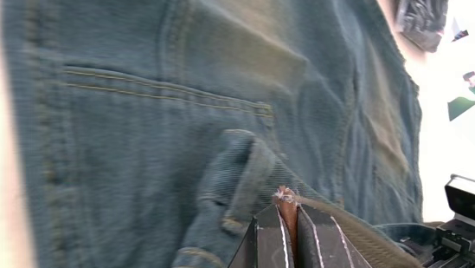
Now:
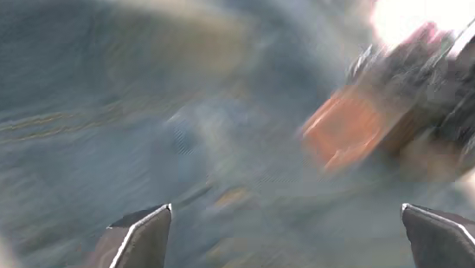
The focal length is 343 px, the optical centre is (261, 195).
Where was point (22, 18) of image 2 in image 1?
[181, 40]
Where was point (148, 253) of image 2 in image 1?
on the gripper
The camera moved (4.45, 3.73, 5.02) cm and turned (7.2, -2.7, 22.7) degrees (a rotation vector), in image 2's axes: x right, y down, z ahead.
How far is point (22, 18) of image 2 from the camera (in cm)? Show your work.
Same point in image 1: (181, 40)
Lens distortion: small
Corrected for the turn = (181, 40) rotated by (-7.2, 2.7, -22.7) degrees = (158, 127)
Shift in x = 158 − 22 = 136 px
Pixels from centre = 158 − 261 = -103 px
Depth = (focal length × move right − pixels from centre × move ahead) ÷ shift = (343 × 4.45 − (-103) × 5.02) ÷ 136 = (1526.35 − (-517.06)) ÷ 136 = 2043.41 ÷ 136 = 15.0 cm
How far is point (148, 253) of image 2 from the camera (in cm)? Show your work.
Same point in image 1: it moves with the camera, so can't triangulate
Depth by eye ≈ 8.0 cm
